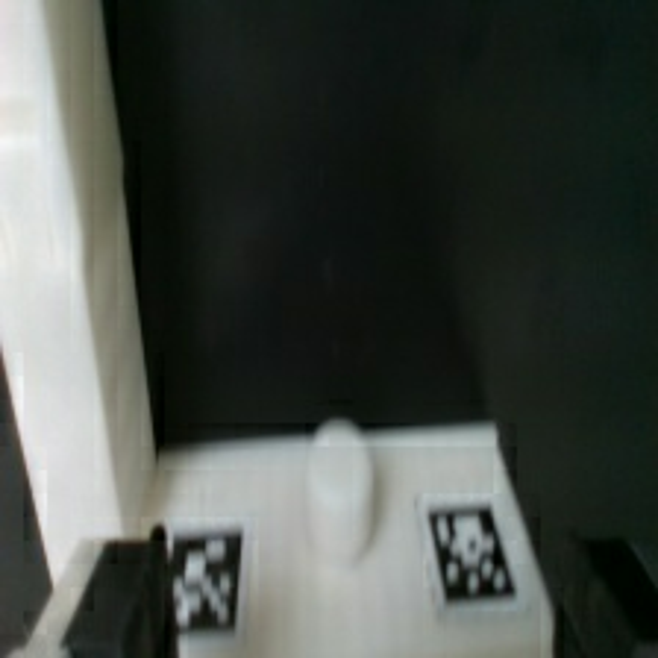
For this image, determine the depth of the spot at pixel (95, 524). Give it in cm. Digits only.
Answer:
12.2
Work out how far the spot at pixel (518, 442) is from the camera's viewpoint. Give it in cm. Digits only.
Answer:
16.4
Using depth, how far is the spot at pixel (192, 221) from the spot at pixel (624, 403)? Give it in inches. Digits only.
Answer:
5.8
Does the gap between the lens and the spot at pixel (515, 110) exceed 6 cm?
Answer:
Yes
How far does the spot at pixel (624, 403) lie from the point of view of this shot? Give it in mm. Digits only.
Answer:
163
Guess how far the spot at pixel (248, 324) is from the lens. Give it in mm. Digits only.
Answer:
142
